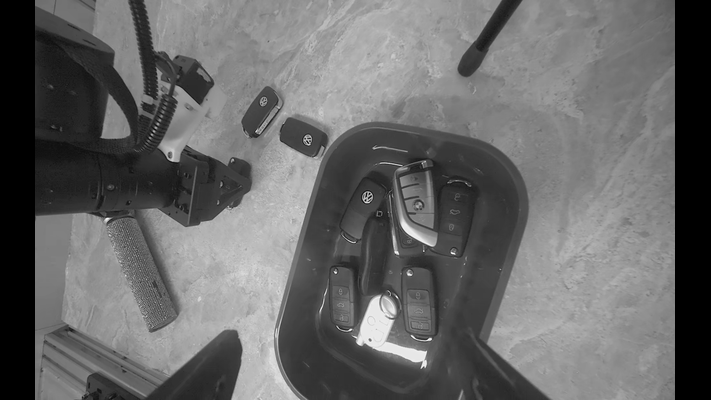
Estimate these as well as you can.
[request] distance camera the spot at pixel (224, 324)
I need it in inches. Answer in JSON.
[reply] {"result_in": 13.2}
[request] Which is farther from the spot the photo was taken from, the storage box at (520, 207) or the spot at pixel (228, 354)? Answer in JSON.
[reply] {"result": "storage box at (520, 207)"}
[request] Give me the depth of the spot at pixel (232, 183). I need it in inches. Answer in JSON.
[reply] {"result_in": 11.6}
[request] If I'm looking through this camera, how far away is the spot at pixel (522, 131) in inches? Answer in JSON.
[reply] {"result_in": 8.4}
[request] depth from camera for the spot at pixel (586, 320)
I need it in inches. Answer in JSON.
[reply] {"result_in": 7.5}
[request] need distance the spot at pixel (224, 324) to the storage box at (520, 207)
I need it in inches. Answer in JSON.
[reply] {"result_in": 15.2}
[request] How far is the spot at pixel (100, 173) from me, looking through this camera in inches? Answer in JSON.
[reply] {"result_in": 7.3}
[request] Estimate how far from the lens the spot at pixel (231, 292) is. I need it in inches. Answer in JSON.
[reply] {"result_in": 13.1}
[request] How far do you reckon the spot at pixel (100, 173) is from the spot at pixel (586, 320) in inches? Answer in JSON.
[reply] {"result_in": 16.7}
